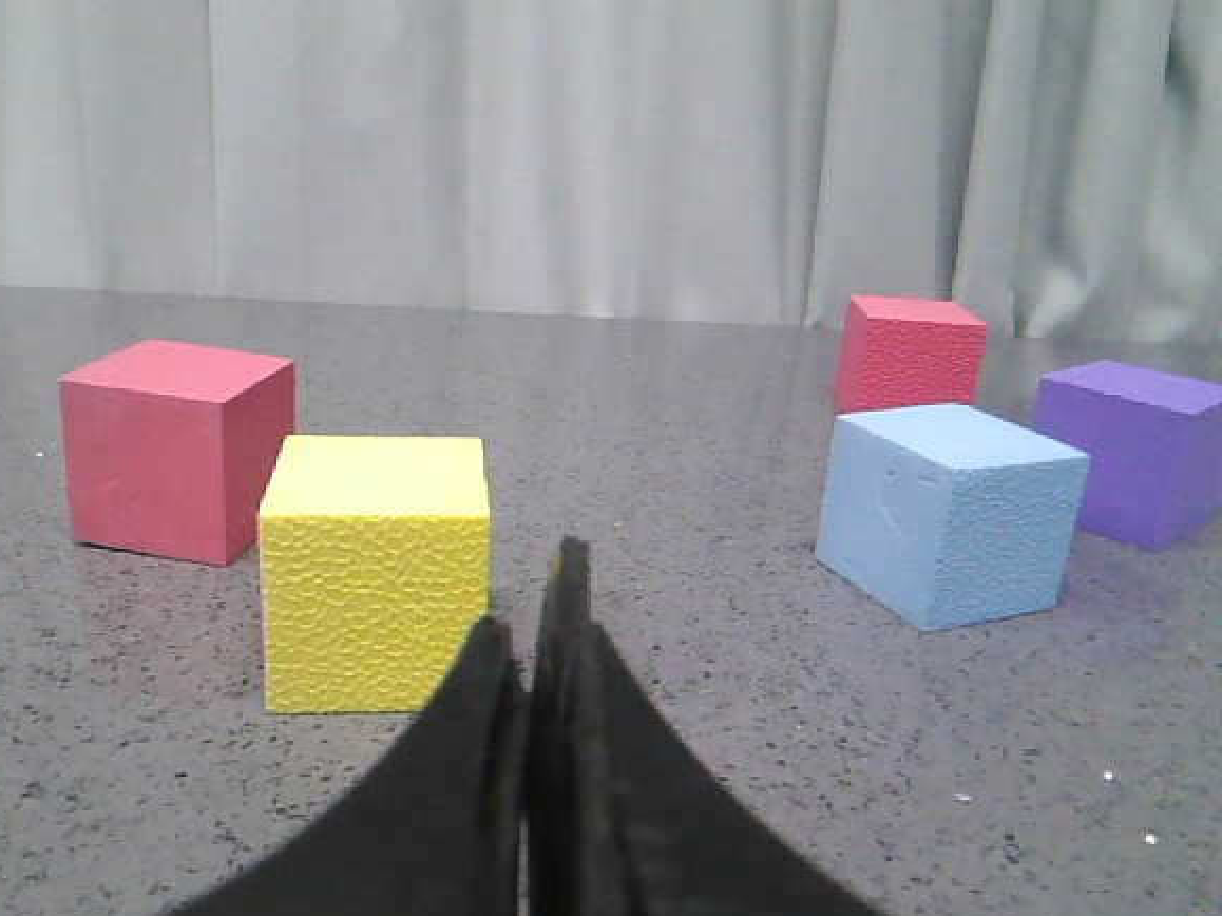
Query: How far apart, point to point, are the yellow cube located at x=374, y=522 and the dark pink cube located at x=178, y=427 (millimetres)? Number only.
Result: 118
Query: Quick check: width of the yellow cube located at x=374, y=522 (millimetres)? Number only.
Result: 59
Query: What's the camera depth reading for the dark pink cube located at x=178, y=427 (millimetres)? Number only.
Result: 351
